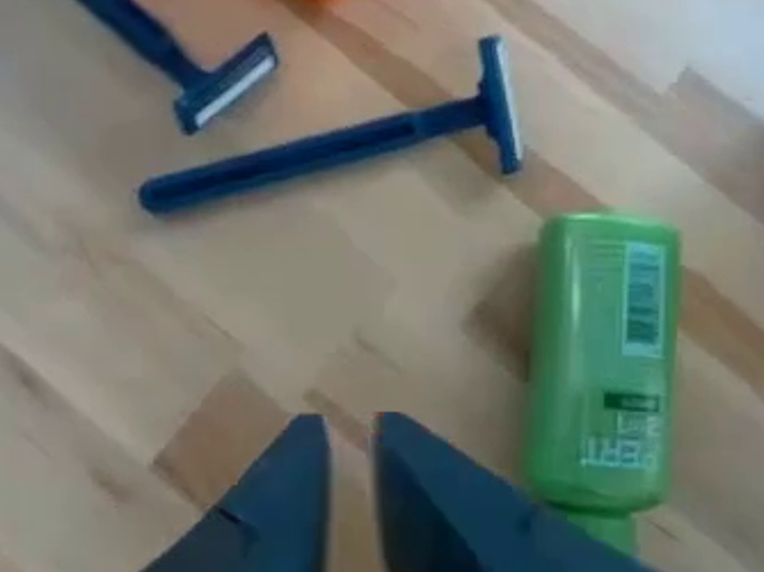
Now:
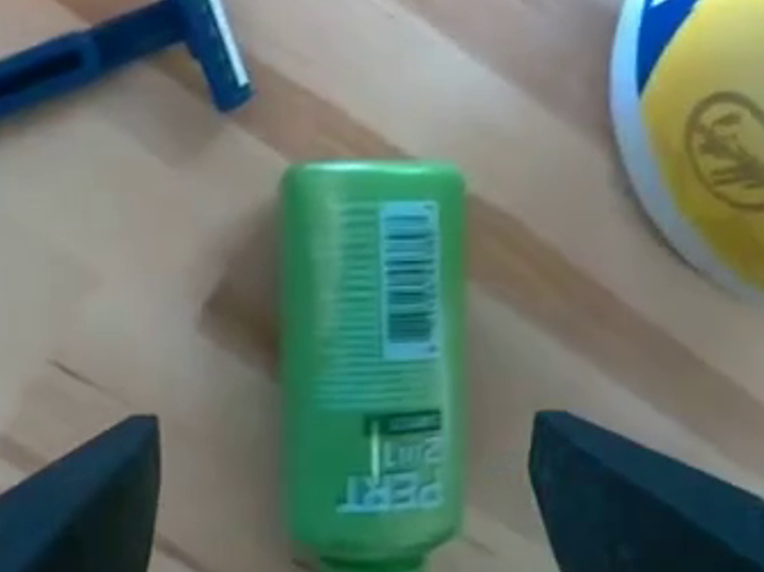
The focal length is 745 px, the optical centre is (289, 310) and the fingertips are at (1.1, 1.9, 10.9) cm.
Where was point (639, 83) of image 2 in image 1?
out of view
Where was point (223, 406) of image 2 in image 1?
[474, 387]
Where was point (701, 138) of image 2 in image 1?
out of view
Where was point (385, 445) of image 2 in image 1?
[618, 416]
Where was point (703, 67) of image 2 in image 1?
out of view
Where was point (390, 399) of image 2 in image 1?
[624, 383]
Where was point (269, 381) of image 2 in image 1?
[511, 374]
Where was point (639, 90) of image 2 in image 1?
out of view
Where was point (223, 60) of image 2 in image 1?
[510, 140]
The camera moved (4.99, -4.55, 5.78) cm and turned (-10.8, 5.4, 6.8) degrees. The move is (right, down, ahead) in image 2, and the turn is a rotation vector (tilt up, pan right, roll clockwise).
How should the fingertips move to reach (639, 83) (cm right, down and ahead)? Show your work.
Same point in image 1: out of view, so can't triangulate
Depth by eye ≈ 16.0 cm
Right of the camera = (x − centre x) × depth / focal length = (639 − 289) × 16.0 / 745 = 7.5 cm
Down from the camera = (y − centre y) × depth / focal length = (83 − 310) × 16.0 / 745 = -4.9 cm
Offset = (right, down, depth) − fingertips = (7.5, -4.9, 16.0) − (1.1, 1.9, 10.9) = (6.4, -6.8, 5.1) cm
Would closing now pinch that exact spot? no
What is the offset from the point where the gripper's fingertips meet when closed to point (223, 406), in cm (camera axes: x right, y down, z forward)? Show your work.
Same point in image 1: (474, 387)
Lens distortion: small
With the camera's turn undone = (474, 387) rotated by (10.8, -5.4, -6.8) degrees = (400, 228)
Parallax in y = 228 − 406 = -178 px
Pixels from centre = 228 − 310 = -82 px
Depth = (focal length × move down − pixels from centre × move ahead) / parallax = (745 × (-4.55) − (-82) × 5.78) / (-178) = (-3389.75 − (-473.96)) / (-178) = -2915.79 / (-178) = 16.4 cm
Right of the camera = (x − centre x) × depth / focal length = (223 − 289) × 16.4 / 745 = -1.5 cm
Down from the camera = (y − centre y) × depth / focal length = (406 − 310) × 16.4 / 745 = 2.1 cm
Offset = (right, down, depth) − fingertips = (-1.5, 2.1, 16.4) − (1.1, 1.9, 10.9) = (-2.6, 0.2, 5.5) cm
Would closing now pinch that exact spot? no
